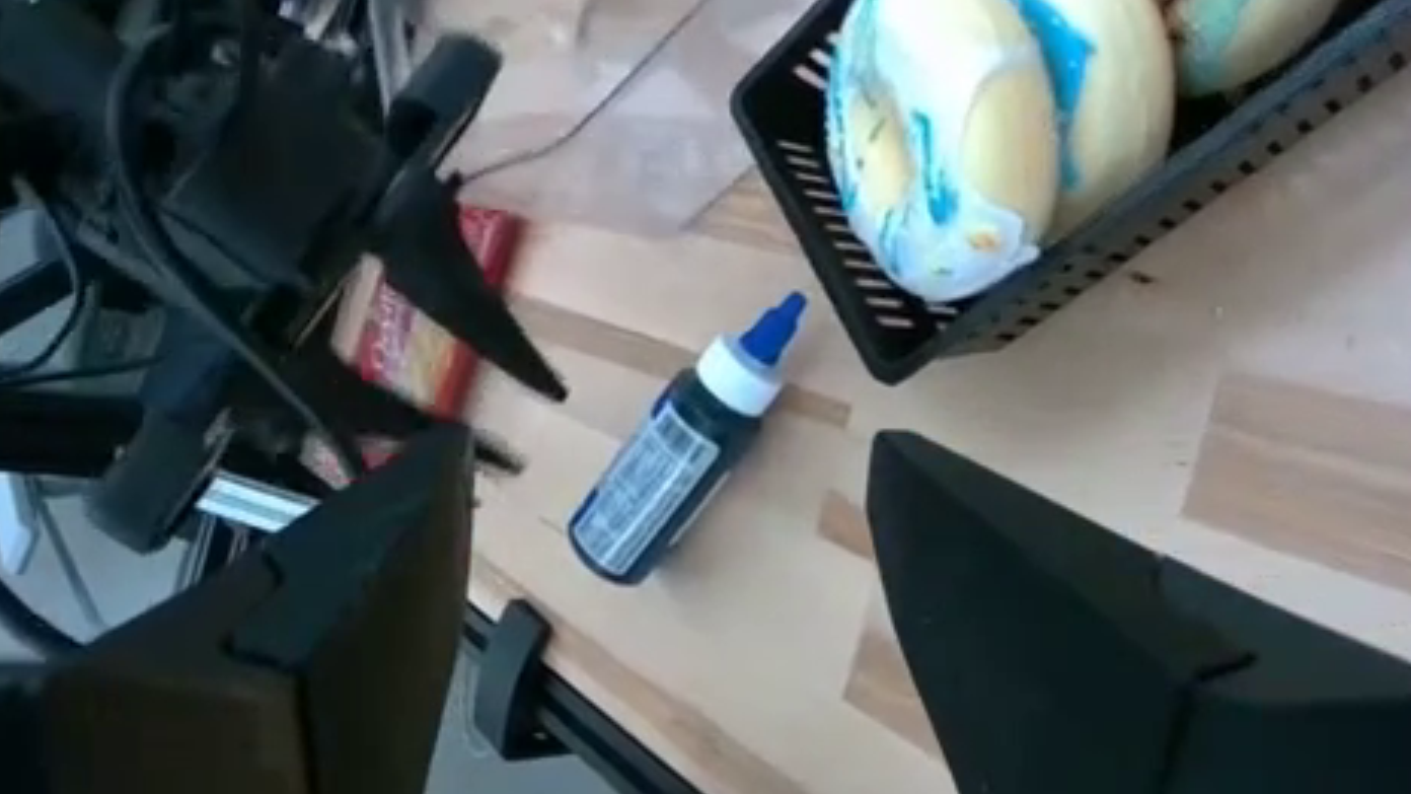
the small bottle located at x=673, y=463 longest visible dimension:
0.12 meters
